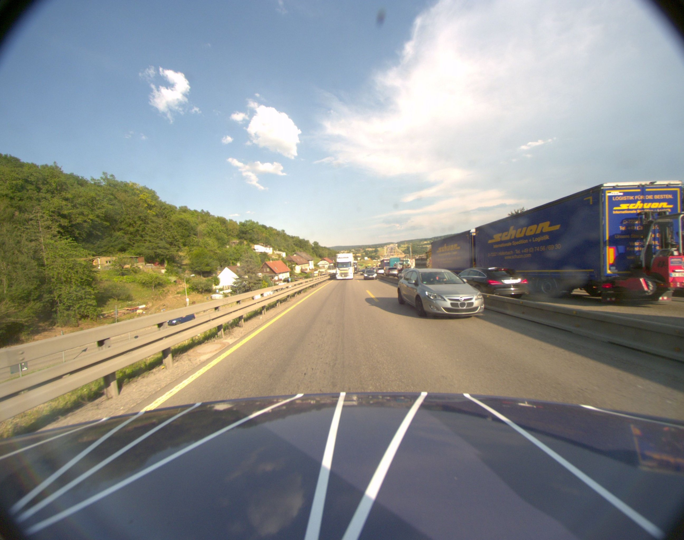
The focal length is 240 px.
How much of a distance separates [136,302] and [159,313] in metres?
11.7

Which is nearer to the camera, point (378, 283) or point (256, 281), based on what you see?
point (378, 283)

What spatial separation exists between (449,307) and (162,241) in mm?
74827

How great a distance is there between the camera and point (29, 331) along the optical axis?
2730 centimetres

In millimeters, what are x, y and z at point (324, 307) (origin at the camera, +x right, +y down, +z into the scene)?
(-841, 1524, 10615)

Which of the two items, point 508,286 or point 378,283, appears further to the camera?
point 378,283

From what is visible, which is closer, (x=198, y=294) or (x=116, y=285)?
(x=116, y=285)

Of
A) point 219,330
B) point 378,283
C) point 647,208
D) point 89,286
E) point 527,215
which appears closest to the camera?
point 219,330

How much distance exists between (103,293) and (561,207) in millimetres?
62758

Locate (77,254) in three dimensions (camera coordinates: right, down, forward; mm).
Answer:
(-36877, -2481, 33384)

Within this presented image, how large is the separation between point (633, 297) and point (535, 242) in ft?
13.4

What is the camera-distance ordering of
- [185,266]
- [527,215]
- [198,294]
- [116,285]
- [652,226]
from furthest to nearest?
[185,266] > [198,294] > [116,285] > [527,215] > [652,226]

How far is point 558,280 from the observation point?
9.68 m

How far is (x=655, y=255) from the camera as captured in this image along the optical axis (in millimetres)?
7841

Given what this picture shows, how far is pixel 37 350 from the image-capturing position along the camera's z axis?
1009 inches

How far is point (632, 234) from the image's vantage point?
7901 mm

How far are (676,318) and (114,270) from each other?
7546 centimetres

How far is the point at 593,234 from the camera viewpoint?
27.2 feet

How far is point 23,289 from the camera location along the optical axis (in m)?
26.5

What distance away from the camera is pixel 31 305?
87.7 ft

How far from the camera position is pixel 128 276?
50.8 metres

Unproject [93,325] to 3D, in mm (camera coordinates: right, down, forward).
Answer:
(-35081, 7387, 33669)

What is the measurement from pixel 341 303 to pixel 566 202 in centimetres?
993
